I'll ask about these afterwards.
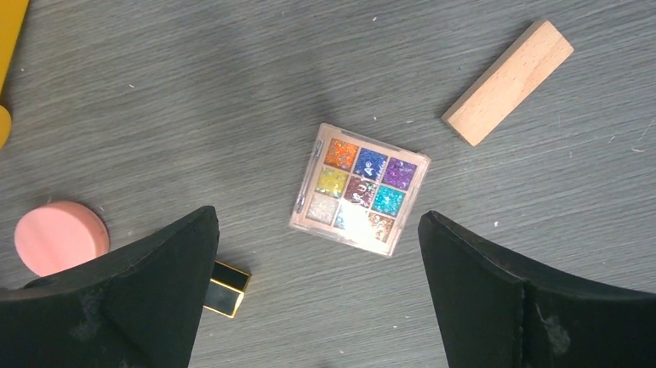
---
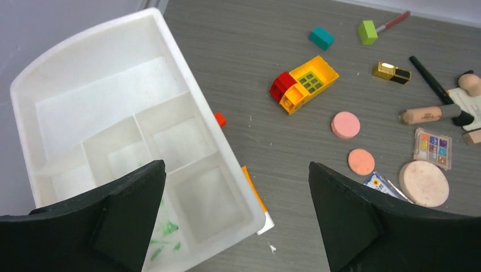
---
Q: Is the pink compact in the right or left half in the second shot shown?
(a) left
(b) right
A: b
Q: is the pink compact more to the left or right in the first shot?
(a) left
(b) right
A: a
